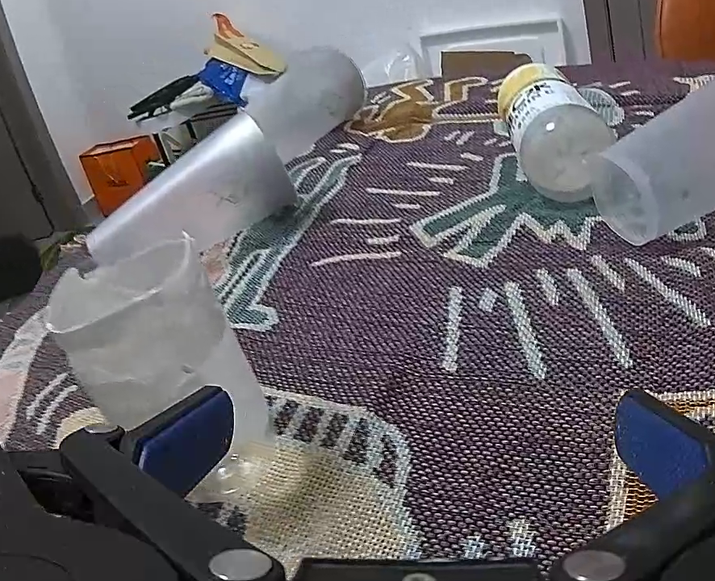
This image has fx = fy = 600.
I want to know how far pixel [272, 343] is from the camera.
33.5 cm

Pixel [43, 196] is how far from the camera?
272.2 cm

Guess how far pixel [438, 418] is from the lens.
25.4 cm

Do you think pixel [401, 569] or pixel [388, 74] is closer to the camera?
pixel [401, 569]

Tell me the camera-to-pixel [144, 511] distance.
7.0 cm

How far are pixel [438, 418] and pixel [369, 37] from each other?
185.2 cm

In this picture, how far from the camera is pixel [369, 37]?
187.6 cm

